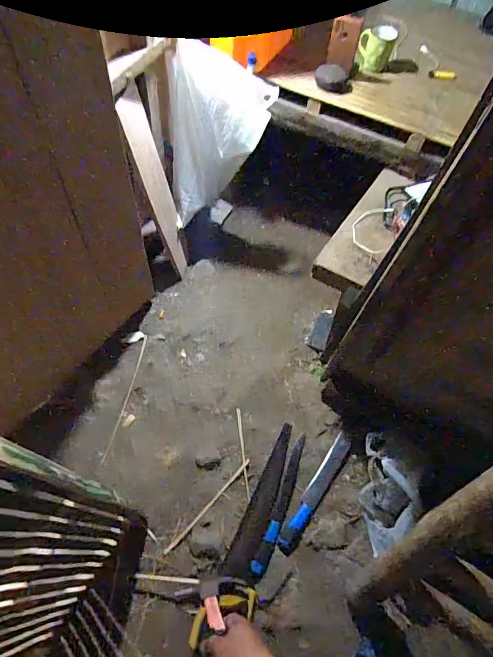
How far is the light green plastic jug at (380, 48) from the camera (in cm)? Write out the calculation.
Edges: (378, 25), (378, 73)
Physical size across the line of sight ≈ 15.0 cm
Size in pixels = 73 − 25 = 48 px
Focal length ≈ 410 px
Depth = focal length × physical size ÷ size in pixels = 410 × 15.0 ÷ 48 = 128.1 cm
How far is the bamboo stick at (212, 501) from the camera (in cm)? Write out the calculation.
Edges: (249, 461), (164, 555)
Physical size across the line of sight ≈ 36.1 cm
Size in pixels = √((249 − 164)² + (555 − 461)²) = 127 px
Depth = focal length × physical size ÷ size in pixels = 410 × 36.1 ÷ 127 = 116.5 cm
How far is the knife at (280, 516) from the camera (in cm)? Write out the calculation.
Edges: (305, 437), (254, 578)
Physical size across the line of sight ≈ 42.6 cm
Size in pixels = √((305 − 254)² + (578 − 437)²) = 150 px
Depth = focal length × physical size ÷ size in pixels = 410 × 42.6 ÷ 150 = 116.4 cm
